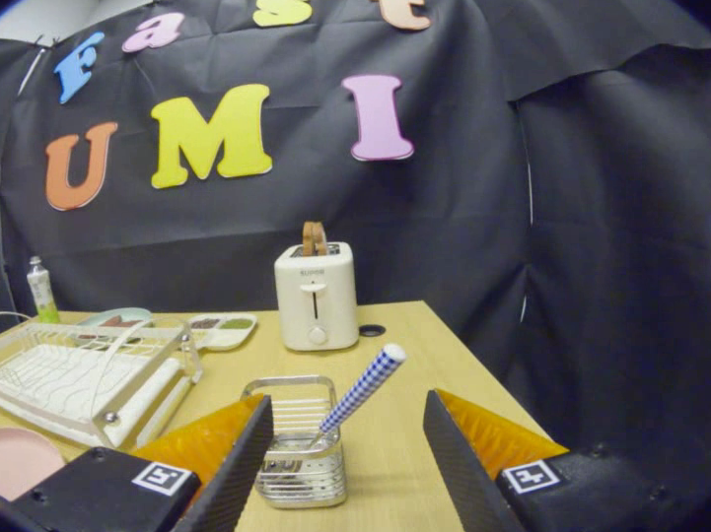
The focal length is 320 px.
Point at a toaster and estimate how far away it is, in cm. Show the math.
Position in the image: (314, 275)
Edge pixels: (277, 300), (355, 294)
Size in pixels = sqrt((355 - 277)^2 + (300 - 294)^2) = 78 px
Actual size ≈ 12.2 cm
Depth = focal length * actual size / size in pixels = 320 * 12.2 / 78 = 50.1 cm
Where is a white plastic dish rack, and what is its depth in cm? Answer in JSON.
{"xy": [94, 381], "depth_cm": 33.3}
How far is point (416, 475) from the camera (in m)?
0.22
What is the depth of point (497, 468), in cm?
7.3
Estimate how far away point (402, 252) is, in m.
0.85
